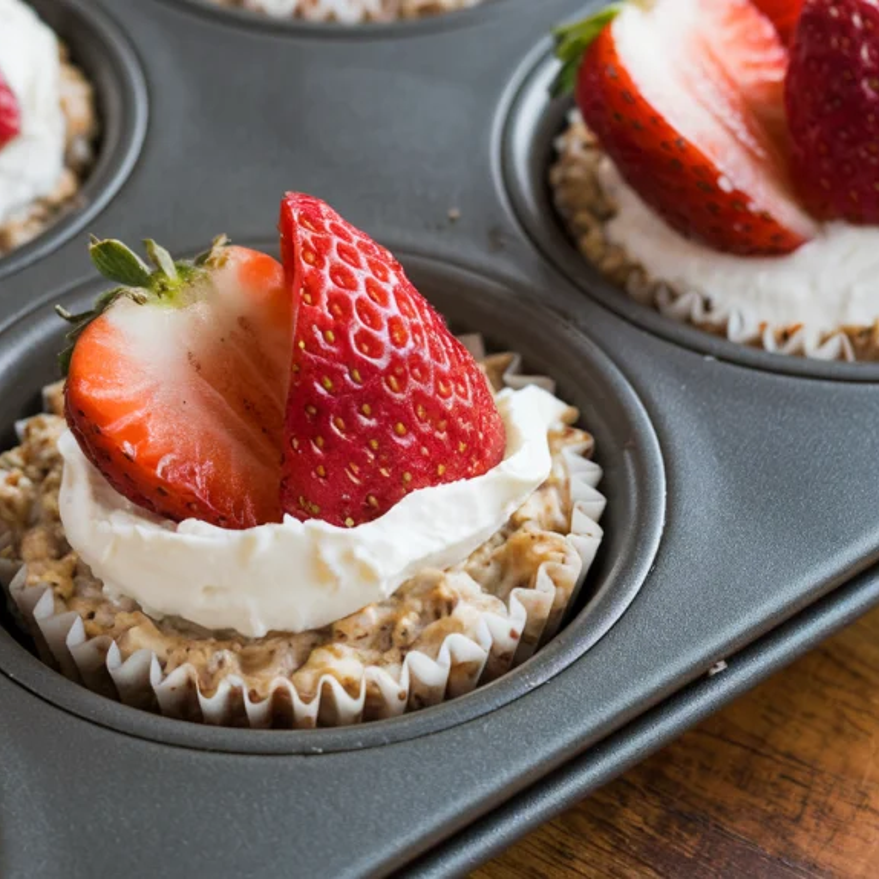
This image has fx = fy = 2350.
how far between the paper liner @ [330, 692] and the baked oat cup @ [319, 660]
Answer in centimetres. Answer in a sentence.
A straight line from the paper liner @ [330, 692] to the baked oat cup @ [319, 660] would be 0.3 cm long.

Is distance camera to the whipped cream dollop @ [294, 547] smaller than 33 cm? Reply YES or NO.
YES

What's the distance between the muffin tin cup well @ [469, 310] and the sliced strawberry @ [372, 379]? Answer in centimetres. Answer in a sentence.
The distance separating the muffin tin cup well @ [469, 310] and the sliced strawberry @ [372, 379] is roughly 4.4 cm.

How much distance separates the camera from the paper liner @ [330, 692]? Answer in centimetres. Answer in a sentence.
From where the picture was taken, the paper liner @ [330, 692] is about 21.6 cm away.

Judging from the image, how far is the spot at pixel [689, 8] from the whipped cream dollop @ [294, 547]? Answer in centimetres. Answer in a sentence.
Going straight from the spot at pixel [689, 8] to the whipped cream dollop @ [294, 547] covers 8.0 cm.

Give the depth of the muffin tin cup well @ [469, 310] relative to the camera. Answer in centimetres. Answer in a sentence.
The estimated depth of the muffin tin cup well @ [469, 310] from the camera is 25.2 cm.

